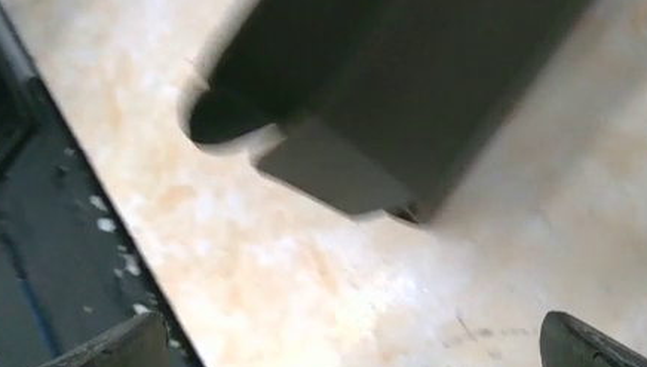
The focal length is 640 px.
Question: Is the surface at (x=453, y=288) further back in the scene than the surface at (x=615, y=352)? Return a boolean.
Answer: true

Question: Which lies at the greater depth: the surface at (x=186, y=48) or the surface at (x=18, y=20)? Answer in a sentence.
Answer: Of the surface at (x=186, y=48) and the surface at (x=18, y=20), the more distant from the viewpoint is the surface at (x=18, y=20).

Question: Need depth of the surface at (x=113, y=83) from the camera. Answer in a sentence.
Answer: Along the camera's viewing axis, the surface at (x=113, y=83) is 14.6 in out.

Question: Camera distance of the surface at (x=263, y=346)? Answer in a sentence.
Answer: Relative to the camera, the surface at (x=263, y=346) sits at a depth of 9.9 in.

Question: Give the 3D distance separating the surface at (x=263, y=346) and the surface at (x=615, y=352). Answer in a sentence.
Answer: The surface at (x=615, y=352) lies at a distance from the surface at (x=263, y=346) of about 6.5 in.

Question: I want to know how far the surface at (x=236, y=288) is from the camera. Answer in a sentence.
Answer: As far as I can tell, the surface at (x=236, y=288) is 10.7 in from the camera.

